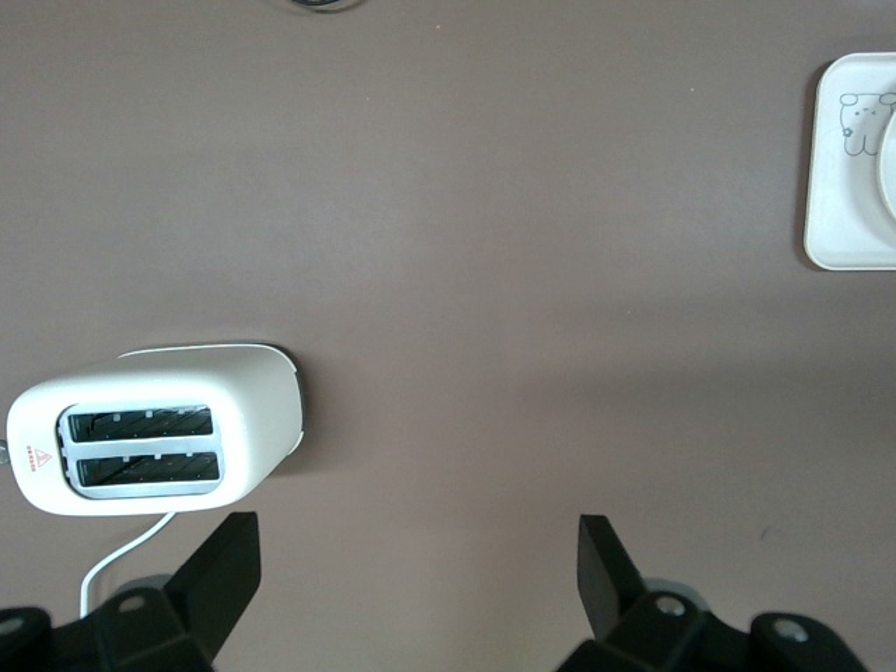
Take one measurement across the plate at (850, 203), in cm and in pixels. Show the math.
Actual size ~ 22.1 cm
Opposite edges: (850, 55), (850, 269)
Size in pixels = 269 - 55 = 214 px
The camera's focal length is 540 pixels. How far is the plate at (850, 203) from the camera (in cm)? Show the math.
Depth = focal length * actual size / size in pixels = 540 * 22.1 / 214 = 55.8 cm
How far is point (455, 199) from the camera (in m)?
0.59
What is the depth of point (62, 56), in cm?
57.7
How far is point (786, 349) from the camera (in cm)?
60.9
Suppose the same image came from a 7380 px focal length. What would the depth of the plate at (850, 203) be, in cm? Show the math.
Depth = focal length * actual size / size in pixels = 7380 * 22.1 / 214 = 762.1 cm
